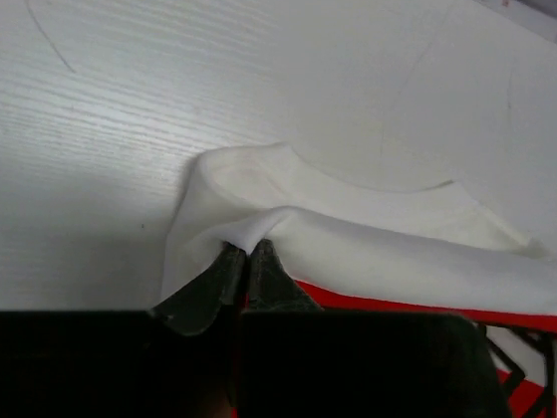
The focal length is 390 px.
Q1. What is the direct line distance between the surface at (117,121) and the surface at (504,360)?
A1. 27.9 centimetres

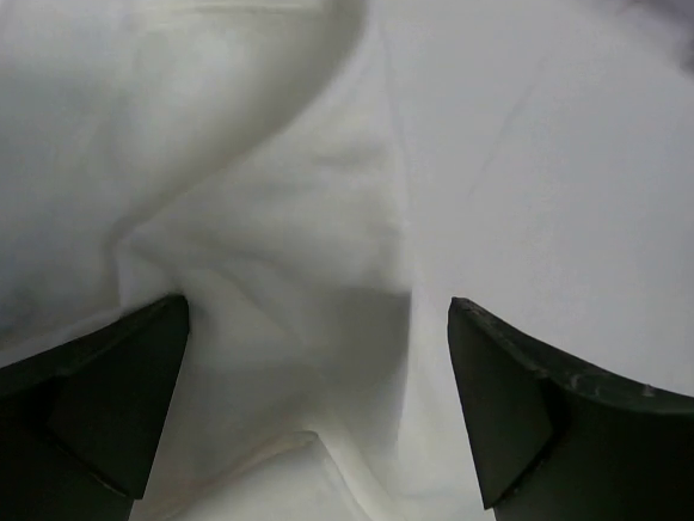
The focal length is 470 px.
Q2. What is the direct line distance between the surface at (491,151) and the surface at (259,220)?
A2. 11.3 centimetres

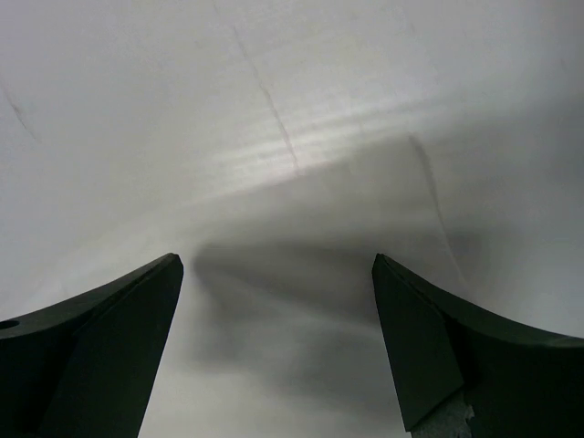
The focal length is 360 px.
Q3. What is the direct line distance between the surface at (282,325) and the surface at (69,58)?
A3. 16.0 centimetres

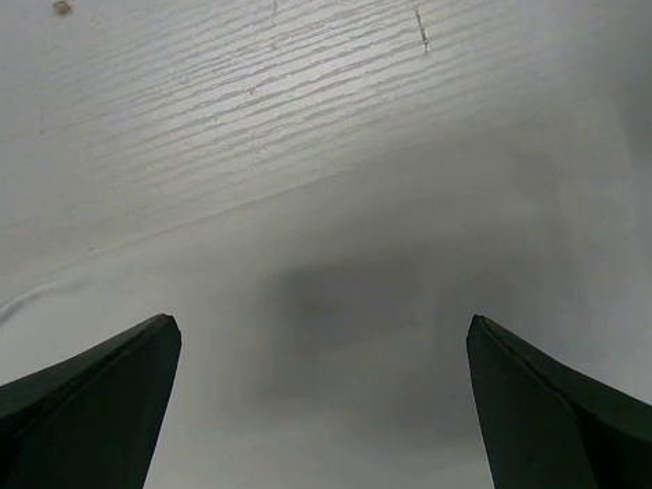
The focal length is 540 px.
Q4. What is the direct line distance between the surface at (22,122) and the surface at (245,201)?
A4. 8.8 centimetres

